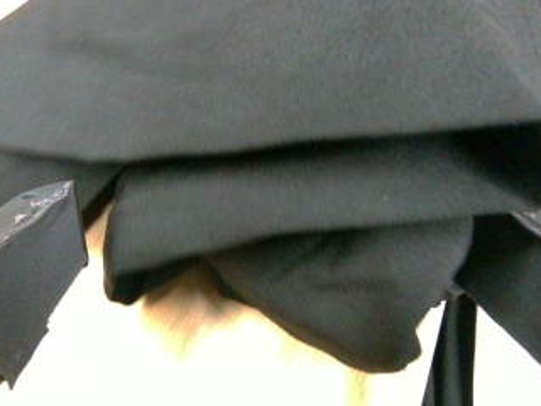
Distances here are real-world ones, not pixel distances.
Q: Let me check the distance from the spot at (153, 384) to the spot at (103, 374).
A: 1.6 cm
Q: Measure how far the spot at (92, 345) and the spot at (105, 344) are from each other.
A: 0.4 cm
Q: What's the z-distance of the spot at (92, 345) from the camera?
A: 11.6 cm
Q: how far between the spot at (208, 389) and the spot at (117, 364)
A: 3.1 cm
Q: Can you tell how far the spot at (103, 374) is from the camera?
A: 11.4 cm
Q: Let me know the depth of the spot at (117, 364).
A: 11.5 cm
